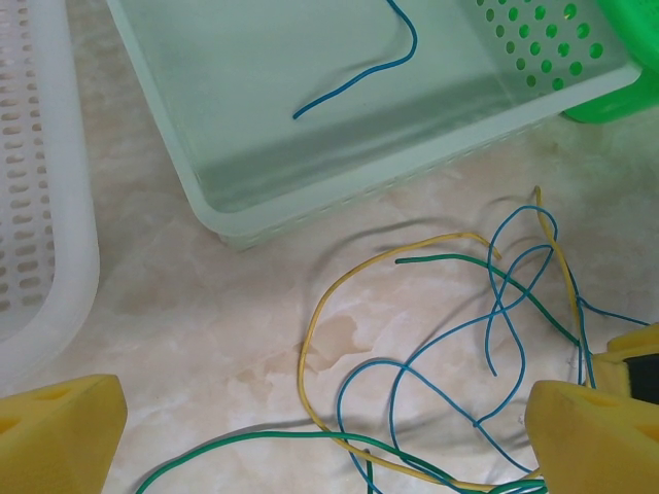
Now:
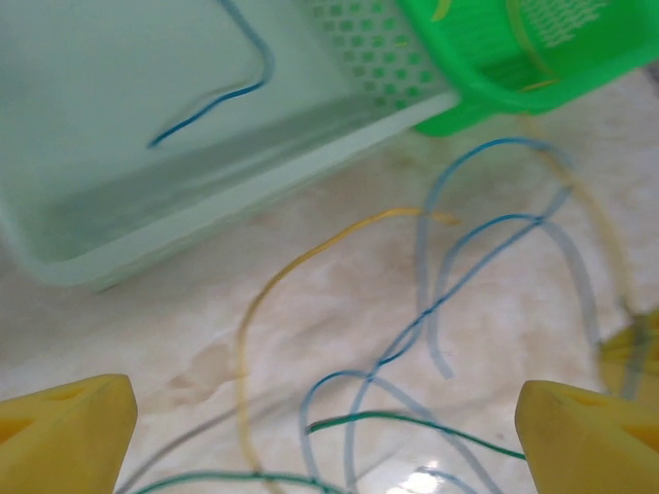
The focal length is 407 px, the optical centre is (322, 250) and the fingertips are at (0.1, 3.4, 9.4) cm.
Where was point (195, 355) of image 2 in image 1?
[321, 324]
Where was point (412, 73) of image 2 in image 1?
[578, 48]
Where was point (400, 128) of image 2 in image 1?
[558, 109]
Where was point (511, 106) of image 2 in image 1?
out of view
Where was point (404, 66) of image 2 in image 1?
[568, 40]
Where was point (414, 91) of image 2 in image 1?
[578, 68]
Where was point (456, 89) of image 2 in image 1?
[637, 63]
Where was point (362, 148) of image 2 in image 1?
[511, 130]
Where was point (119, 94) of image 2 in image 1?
[266, 66]
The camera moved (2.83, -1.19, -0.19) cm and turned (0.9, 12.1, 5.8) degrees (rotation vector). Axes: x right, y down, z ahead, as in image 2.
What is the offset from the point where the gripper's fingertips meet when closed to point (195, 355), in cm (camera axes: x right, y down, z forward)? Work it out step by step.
In image 1: (321, 324)
Lens distortion: small
Without the rotation = (321, 324) rotated by (-0.9, -12.1, -5.8) degrees = (242, 336)
Parallax in x = 242 - 195 = 47 px
Pixels from centre = 242 - 322 = -80 px
Depth = (focal length · move right - pixels from centre · move ahead) / parallax = (407 · 2.83 - (-80) · (-0.19)) / 47 = (1151.81 - 15.2) / 47 = 1136.61 / 47 = 24.2 cm
Right of the camera = (x - centre x) · depth / focal length = (195 - 322) · 24.2 / 407 = -7.6 cm
Down from the camera = (y - centre y) · depth / focal length = (355 - 250) · 24.2 / 407 = 6.2 cm
From the fingertips = (right, down, depth) - fingertips = (-7.6, 6.2, 24.2) - (0.1, 3.4, 9.4) = (-7.7, 2.8, 14.8) cm
Would the fingertips close on that exact spot? no
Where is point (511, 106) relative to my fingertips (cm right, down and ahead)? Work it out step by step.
In image 1: out of view, so can't triangulate
Estimated depth ≈ 24.5 cm
Right of the camera ≈ 11.5 cm
Down from the camera ≈ -8.8 cm
From the fingertips = (right, down, depth) - fingertips = (11.5, -8.8, 24.5) - (0.1, 3.4, 9.4) = (11.4, -12.2, 15.1) cm
Would the fingertips close on that exact spot? no
